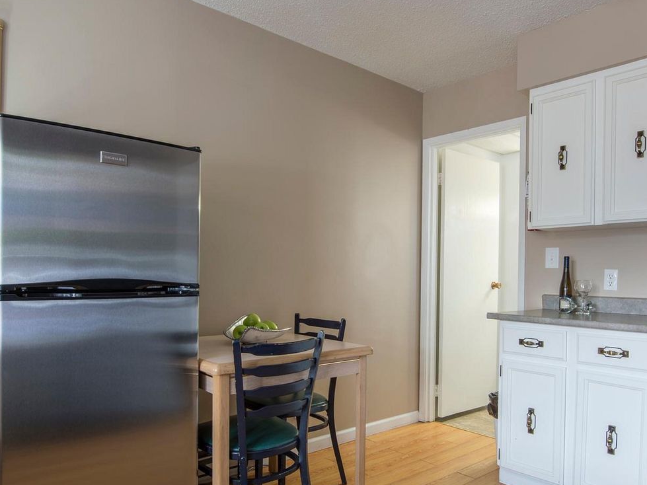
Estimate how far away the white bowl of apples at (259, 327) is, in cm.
234.0
